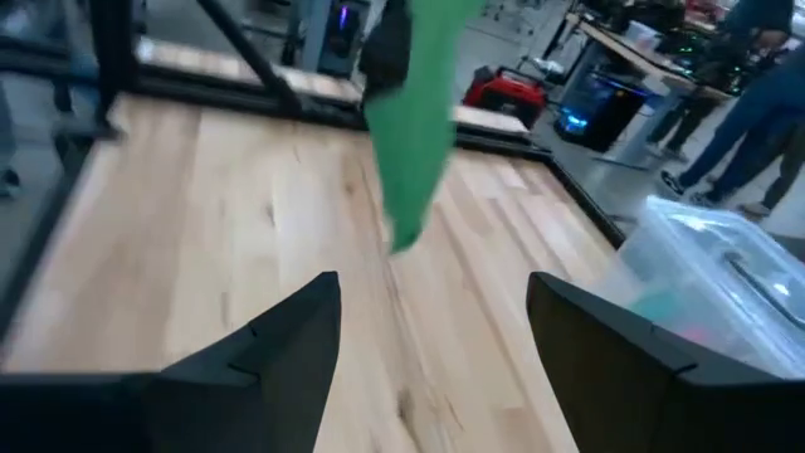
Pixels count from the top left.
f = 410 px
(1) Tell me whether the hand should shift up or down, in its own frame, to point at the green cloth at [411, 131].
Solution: Shift up.
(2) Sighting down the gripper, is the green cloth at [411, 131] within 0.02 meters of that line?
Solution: No
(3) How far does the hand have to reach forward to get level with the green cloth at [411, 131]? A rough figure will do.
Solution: 0.02 meters along the approach axis.
